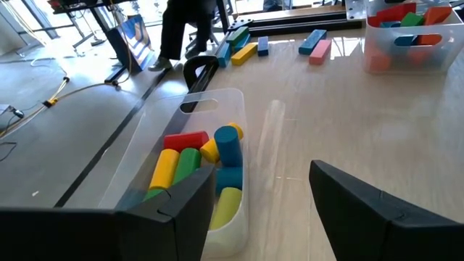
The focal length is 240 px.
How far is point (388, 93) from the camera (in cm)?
36.8
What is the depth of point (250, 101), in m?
0.427
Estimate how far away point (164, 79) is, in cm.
243.7
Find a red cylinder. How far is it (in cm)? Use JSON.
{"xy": [192, 140], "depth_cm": 34.3}
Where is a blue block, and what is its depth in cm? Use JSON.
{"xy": [317, 35], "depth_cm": 52.3}
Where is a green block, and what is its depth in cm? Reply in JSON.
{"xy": [413, 20], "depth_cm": 41.8}
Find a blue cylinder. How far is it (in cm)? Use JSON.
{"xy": [226, 134], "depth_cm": 28.4}
